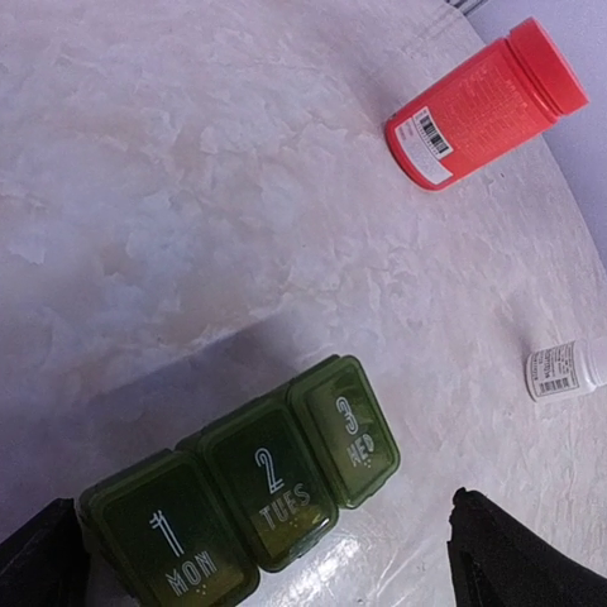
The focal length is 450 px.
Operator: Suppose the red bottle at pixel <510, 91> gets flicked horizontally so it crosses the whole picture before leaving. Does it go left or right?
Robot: left
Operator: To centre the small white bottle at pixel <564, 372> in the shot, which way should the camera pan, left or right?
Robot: right
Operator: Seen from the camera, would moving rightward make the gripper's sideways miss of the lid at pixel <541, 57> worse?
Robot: no
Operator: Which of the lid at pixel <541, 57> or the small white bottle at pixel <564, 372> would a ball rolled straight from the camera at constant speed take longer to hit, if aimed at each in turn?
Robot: the small white bottle
